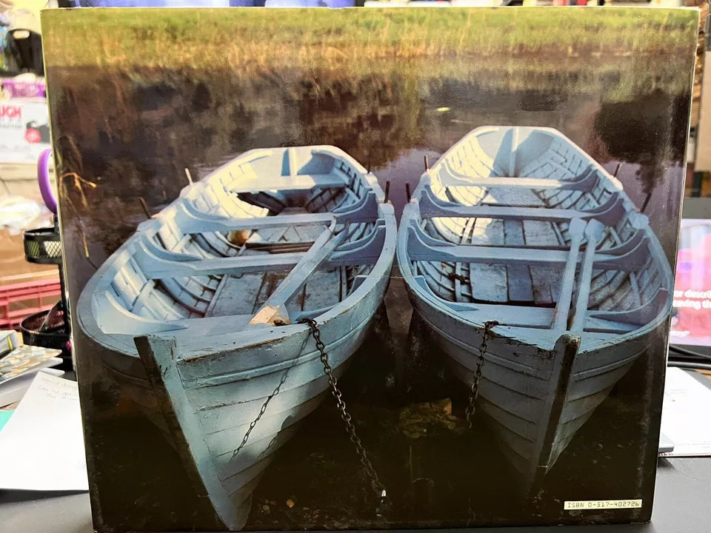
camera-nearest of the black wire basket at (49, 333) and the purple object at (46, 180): The purple object.
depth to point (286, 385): 27.3 cm.
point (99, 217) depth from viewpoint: 26.4 cm.
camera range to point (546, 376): 27.3 cm.
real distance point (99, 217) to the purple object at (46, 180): 16.7 cm.
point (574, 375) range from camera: 27.2 cm.
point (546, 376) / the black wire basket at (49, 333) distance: 35.8 cm.
